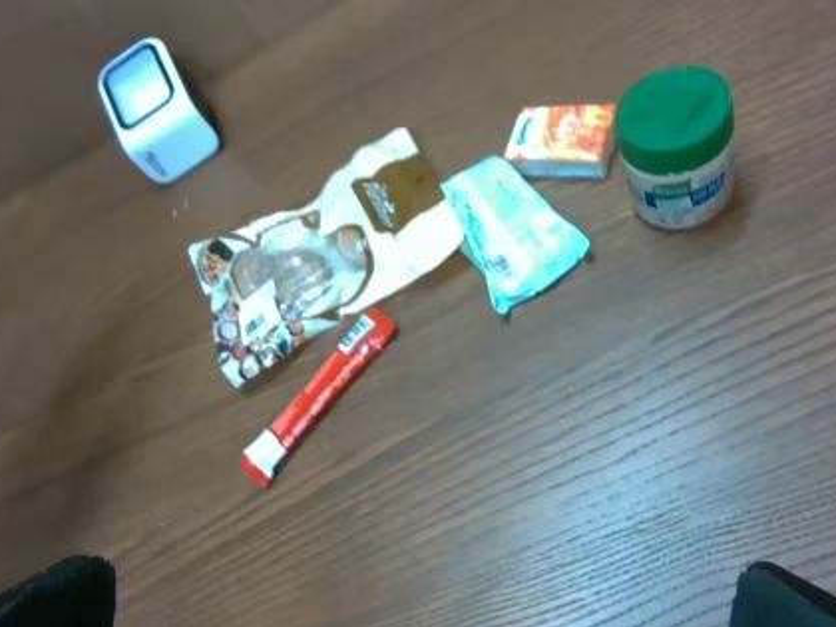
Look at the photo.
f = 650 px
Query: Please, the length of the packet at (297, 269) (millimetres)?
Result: 221
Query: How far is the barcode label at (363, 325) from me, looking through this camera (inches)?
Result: 19.7
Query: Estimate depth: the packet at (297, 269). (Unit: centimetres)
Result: 53.4
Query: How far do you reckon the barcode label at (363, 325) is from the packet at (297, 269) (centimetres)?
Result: 8.2
